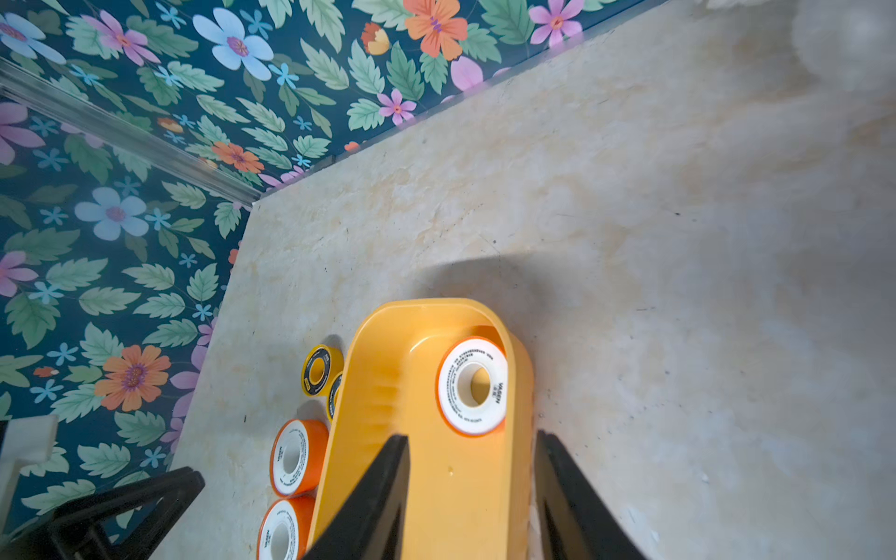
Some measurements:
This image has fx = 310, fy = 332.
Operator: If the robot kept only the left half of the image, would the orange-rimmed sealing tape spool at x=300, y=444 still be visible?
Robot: Yes
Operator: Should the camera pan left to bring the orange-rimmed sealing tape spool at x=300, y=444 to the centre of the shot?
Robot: Yes
